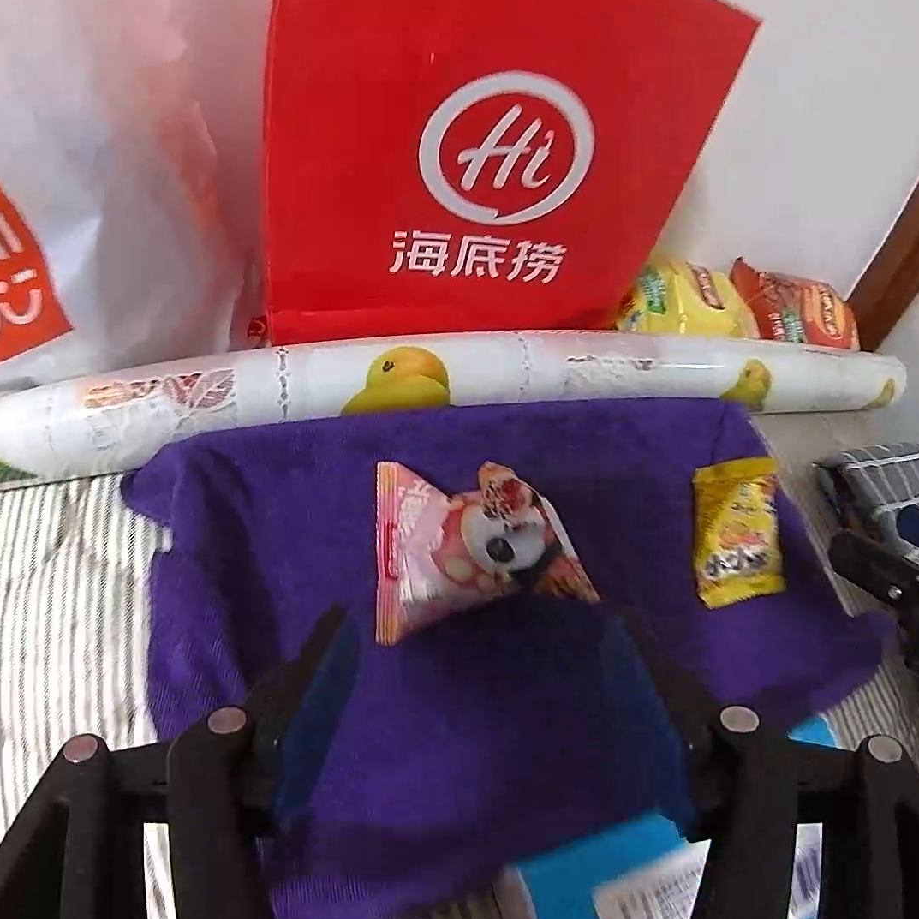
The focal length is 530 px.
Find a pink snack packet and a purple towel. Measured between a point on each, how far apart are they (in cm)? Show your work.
Pink snack packet: pixel (450, 555), depth ≈ 20.3 cm
Purple towel: pixel (469, 756), depth ≈ 20.0 cm
Offset in the image plane ≈ 8.7 cm
Depth offset = 20.3 - 20.0 = 0.3 cm
Total distance = √(offset in the image plane² + depth offset²) = √(8.7² + 0.3²) = 8.7 cm
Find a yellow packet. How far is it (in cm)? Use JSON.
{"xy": [736, 493], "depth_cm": 26.7}
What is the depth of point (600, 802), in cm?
16.3
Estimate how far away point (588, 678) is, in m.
0.233
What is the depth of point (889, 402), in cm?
43.6
